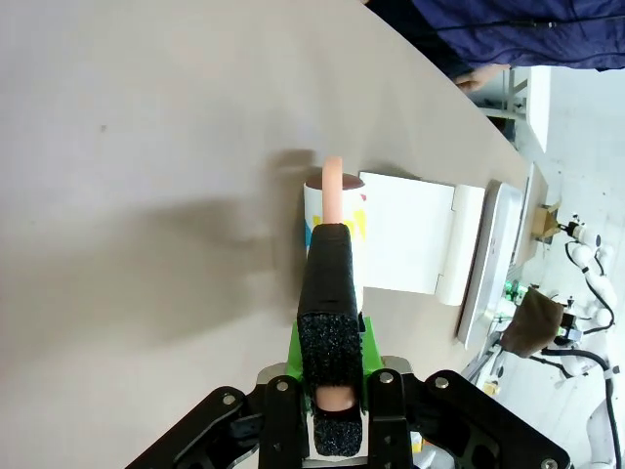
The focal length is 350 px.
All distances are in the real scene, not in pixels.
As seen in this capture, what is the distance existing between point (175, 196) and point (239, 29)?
106mm

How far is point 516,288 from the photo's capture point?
233.6 centimetres

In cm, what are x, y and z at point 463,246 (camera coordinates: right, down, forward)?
(12.5, -0.6, 29.0)

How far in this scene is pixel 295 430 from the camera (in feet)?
0.29

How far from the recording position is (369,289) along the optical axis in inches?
14.22

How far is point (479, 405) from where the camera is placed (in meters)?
0.09

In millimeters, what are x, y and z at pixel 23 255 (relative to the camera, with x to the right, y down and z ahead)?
(-137, 1, 123)

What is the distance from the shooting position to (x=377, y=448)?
7.8 cm

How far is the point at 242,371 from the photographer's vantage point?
252 mm

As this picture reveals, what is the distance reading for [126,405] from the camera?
7.13 inches

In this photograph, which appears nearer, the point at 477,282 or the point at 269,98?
the point at 269,98

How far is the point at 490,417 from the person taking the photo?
8.4 centimetres

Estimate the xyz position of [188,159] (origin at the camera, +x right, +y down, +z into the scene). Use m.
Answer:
(-0.071, -0.051, 0.179)

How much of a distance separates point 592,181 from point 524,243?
1.86 meters

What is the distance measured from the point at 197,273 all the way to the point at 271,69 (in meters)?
0.14

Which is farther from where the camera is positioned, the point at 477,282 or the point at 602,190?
the point at 602,190

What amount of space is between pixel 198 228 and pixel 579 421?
14.507 ft

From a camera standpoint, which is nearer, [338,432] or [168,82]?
[338,432]

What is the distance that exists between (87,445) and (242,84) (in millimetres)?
241

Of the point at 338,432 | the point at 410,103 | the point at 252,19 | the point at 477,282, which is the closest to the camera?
the point at 338,432

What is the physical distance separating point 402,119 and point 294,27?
6.42 inches

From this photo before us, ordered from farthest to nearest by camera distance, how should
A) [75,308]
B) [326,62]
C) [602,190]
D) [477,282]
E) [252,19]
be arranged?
[602,190]
[477,282]
[326,62]
[252,19]
[75,308]

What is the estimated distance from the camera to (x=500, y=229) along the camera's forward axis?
31.17 inches
